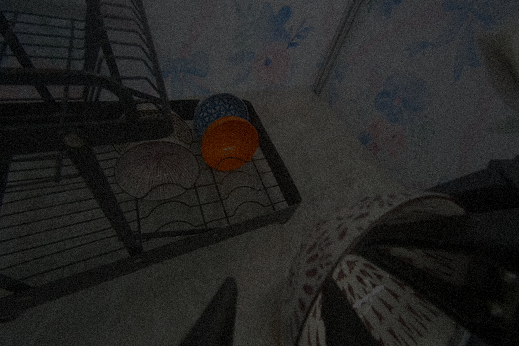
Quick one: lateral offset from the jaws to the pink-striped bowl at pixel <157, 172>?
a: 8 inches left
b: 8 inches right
a: 8 inches left
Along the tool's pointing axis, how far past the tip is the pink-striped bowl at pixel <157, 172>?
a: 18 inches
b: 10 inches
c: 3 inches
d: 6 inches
b: 10 inches
